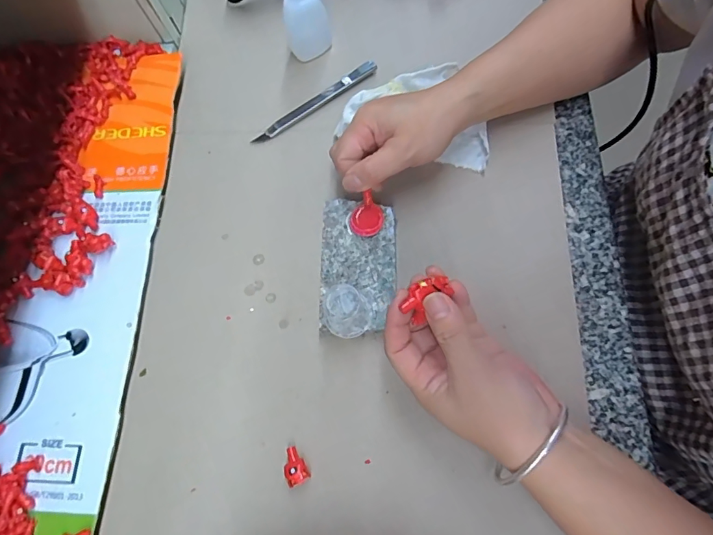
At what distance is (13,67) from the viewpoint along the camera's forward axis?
46.2 cm

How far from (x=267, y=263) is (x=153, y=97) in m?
0.216

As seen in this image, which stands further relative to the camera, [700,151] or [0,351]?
[0,351]

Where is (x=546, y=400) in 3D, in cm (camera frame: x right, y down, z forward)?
(11.6, 8.1, 27.0)

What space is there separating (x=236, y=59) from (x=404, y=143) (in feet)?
0.891

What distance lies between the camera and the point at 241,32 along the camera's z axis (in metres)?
0.500

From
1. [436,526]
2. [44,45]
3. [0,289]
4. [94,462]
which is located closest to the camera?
[436,526]

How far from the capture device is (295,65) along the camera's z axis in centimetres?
46.9

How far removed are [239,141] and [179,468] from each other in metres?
0.296

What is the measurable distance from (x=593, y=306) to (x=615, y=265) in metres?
0.041

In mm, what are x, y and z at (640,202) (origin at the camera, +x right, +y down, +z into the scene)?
(205, -47, 318)

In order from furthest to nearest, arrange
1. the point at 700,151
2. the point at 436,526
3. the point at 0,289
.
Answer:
the point at 0,289 > the point at 436,526 > the point at 700,151

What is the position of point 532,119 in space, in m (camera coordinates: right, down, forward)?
(0.163, -0.137, 0.408)

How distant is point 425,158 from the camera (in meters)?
0.340

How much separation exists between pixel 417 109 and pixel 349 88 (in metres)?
0.136

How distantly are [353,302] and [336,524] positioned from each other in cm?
15.9

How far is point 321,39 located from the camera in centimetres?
44.8

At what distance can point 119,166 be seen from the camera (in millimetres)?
422

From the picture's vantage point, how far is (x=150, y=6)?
44.0 cm

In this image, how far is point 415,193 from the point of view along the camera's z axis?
394mm

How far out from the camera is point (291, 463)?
32.3 centimetres

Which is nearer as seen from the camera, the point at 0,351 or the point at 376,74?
the point at 0,351
